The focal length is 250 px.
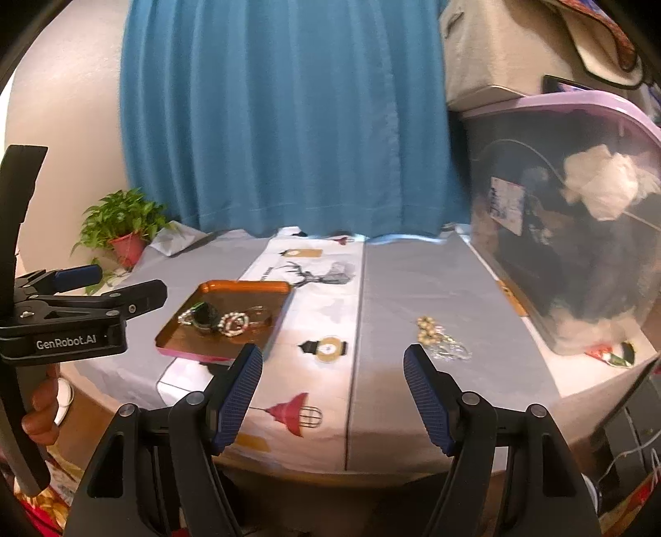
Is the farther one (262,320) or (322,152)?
(322,152)

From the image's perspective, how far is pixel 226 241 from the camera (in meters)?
0.911

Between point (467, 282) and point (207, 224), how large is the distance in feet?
2.957

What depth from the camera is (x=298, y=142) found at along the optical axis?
0.685 meters

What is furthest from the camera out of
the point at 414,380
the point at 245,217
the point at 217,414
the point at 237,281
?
the point at 245,217

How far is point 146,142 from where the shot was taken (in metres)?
0.702

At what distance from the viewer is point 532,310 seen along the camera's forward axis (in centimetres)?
41.3

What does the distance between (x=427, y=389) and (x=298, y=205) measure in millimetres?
823

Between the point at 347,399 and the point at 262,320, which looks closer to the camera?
the point at 347,399

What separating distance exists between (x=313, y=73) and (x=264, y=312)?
27.27 inches

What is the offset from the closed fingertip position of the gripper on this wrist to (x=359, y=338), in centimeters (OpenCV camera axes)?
(4.8, 6.6, 30.3)

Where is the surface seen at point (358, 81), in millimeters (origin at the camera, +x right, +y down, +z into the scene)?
(76, -556, 555)

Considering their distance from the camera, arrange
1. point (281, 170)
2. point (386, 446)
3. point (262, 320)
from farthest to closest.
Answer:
point (281, 170) > point (262, 320) > point (386, 446)

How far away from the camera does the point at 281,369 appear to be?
0.377 m

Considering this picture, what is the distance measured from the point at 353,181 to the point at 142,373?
0.736 meters

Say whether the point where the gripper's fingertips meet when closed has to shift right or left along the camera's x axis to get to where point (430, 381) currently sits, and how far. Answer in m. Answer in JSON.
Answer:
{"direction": "right", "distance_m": 0.035}

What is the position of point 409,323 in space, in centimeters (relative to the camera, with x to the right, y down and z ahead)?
(14.6, 8.2, 45.8)

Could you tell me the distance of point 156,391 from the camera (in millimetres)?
331

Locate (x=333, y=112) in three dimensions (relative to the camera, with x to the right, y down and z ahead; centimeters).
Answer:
(0.6, -50.3, 64.6)

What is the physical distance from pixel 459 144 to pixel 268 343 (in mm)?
798

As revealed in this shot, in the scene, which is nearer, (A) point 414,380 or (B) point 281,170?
(A) point 414,380

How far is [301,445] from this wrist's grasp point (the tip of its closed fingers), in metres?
0.271

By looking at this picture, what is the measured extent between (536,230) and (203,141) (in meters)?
1.006

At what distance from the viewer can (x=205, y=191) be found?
2.685ft

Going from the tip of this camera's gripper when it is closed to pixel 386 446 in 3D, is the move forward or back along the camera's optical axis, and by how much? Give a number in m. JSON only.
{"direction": "forward", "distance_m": 0.156}

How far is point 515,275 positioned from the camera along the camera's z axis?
0.485 m

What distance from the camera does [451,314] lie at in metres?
0.466
